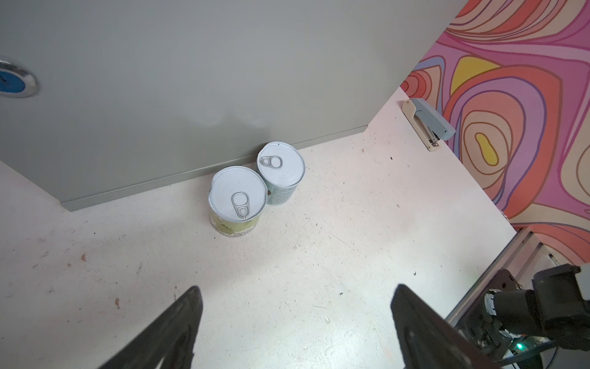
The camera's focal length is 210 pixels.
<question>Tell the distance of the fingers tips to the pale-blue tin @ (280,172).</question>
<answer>22 cm</answer>
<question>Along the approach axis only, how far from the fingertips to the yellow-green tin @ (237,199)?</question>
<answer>17 cm</answer>
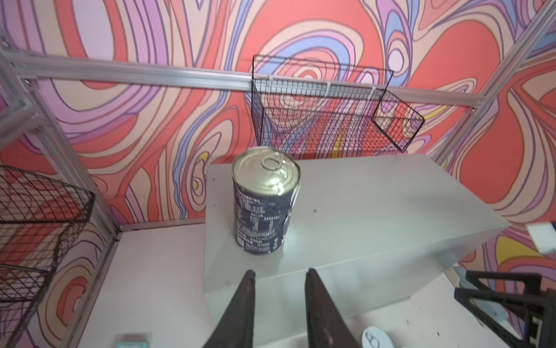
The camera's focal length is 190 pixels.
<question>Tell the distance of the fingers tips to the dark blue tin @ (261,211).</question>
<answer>10 cm</answer>
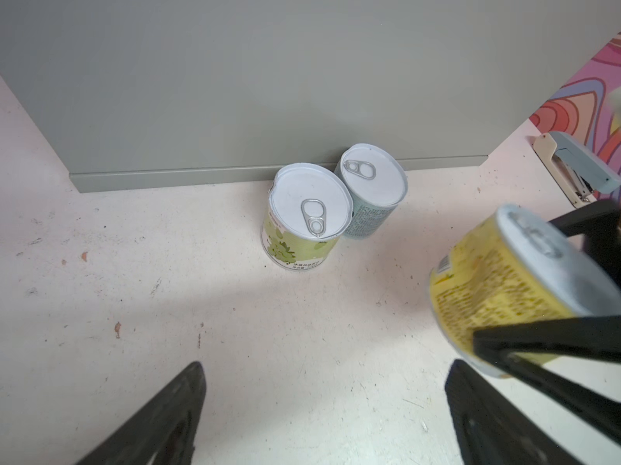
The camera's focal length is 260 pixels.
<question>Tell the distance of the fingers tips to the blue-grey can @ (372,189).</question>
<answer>19 cm</answer>
